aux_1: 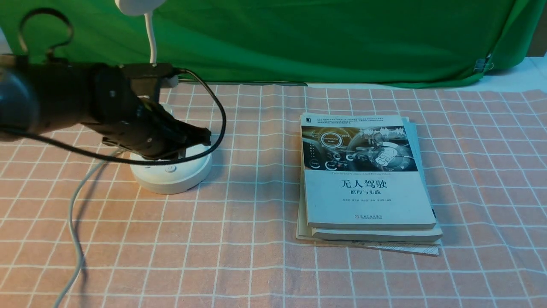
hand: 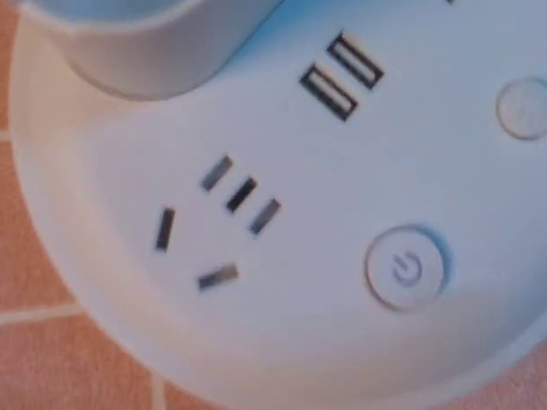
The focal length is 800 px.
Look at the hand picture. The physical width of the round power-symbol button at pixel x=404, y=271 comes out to 0.6 inches.
